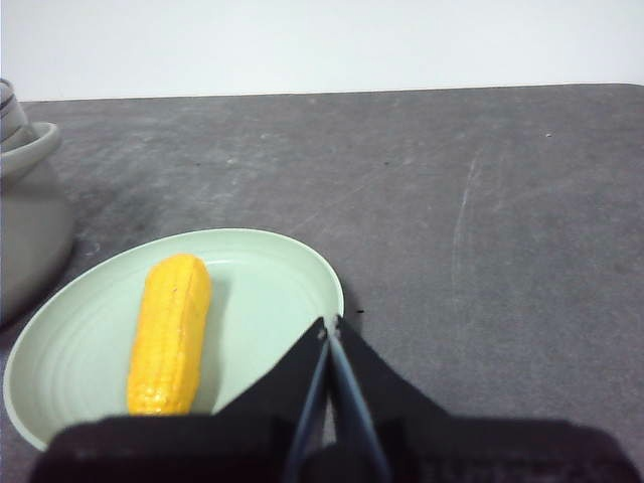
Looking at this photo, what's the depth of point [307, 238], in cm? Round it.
39 cm
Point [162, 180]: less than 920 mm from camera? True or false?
true
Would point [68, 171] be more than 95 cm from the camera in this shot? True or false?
false
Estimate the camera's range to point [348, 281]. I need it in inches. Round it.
13 in
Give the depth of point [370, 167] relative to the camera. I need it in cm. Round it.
50 cm
